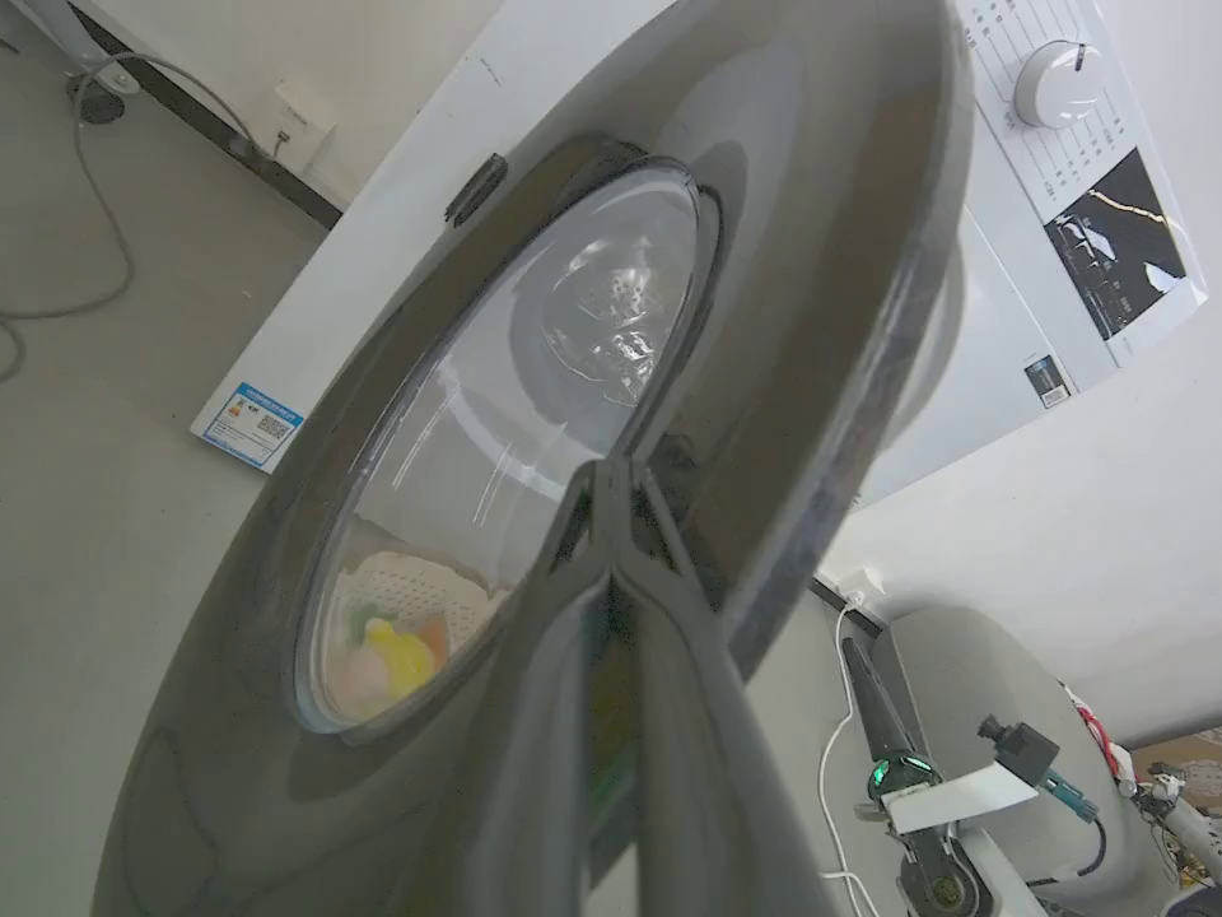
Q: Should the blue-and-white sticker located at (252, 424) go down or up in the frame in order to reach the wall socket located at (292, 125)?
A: up
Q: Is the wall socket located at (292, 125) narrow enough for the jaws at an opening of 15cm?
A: yes
